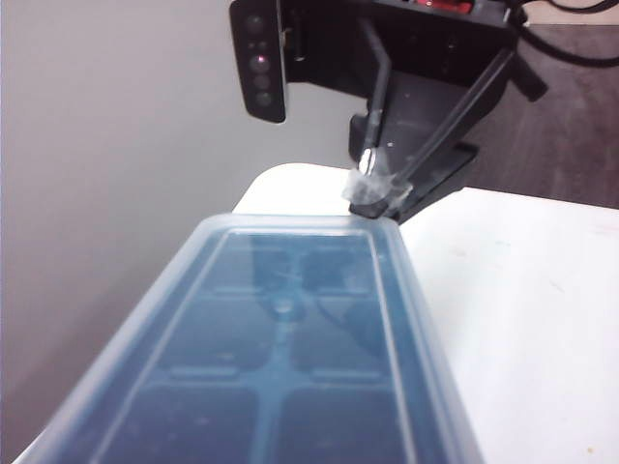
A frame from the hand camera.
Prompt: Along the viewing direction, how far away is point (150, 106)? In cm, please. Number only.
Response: 77.7

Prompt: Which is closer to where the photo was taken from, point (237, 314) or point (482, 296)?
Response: point (237, 314)

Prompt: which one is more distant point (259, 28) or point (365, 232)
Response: point (259, 28)

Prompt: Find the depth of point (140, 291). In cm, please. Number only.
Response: 84.3

